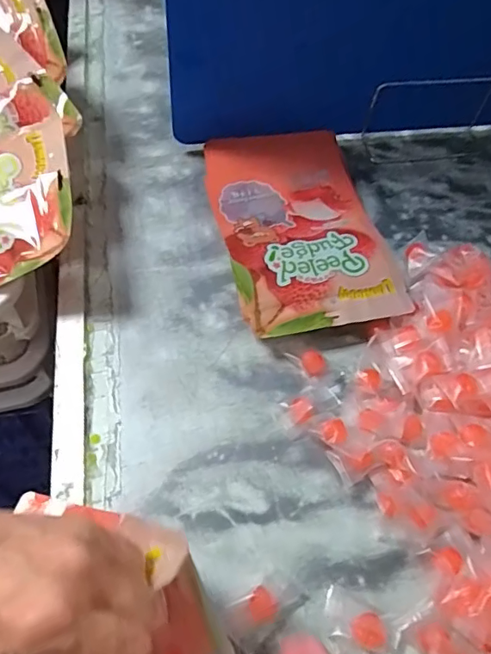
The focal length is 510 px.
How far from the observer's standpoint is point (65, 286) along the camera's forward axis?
1.618ft

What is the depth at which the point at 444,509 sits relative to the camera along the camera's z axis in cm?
39.8

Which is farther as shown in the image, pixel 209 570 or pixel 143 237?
pixel 143 237

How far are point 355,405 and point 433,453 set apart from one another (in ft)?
0.232

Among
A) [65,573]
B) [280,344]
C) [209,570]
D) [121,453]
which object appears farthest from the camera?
[280,344]

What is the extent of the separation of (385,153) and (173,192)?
0.268m

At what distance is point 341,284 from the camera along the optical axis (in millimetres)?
476

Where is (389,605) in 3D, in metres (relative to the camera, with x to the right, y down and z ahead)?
(0.103, 0.200, 0.365)

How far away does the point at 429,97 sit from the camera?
0.603m

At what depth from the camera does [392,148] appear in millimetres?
632

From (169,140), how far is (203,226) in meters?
0.147

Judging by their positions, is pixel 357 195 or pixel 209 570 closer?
pixel 209 570

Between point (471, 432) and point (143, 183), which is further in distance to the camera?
point (143, 183)

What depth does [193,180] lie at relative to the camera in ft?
1.902

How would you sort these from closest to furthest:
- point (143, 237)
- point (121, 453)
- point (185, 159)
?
point (121, 453), point (143, 237), point (185, 159)

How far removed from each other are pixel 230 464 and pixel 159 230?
0.858 ft

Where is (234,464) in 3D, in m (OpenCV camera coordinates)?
(-0.009, 0.111, 0.412)

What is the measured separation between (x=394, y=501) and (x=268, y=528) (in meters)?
0.098

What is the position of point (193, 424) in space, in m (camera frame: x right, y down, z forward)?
(-0.044, 0.082, 0.427)

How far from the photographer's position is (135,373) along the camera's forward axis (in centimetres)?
45.1

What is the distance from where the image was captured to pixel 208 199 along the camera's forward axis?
1.821 ft

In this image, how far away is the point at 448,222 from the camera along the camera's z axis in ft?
1.876

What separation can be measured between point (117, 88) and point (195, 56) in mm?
190
